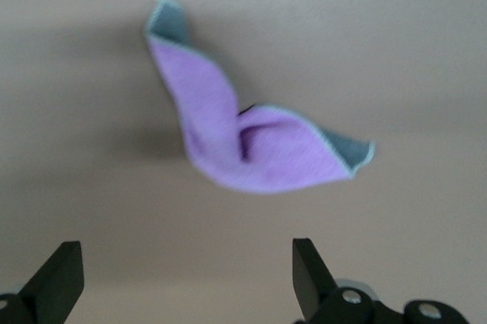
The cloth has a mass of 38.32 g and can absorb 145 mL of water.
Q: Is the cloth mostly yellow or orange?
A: Purple
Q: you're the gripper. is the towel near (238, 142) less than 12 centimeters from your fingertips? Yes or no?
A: no
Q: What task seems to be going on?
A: Picking up or folding a cloth
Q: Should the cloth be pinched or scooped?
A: Pinched
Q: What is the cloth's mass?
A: 38.32 g
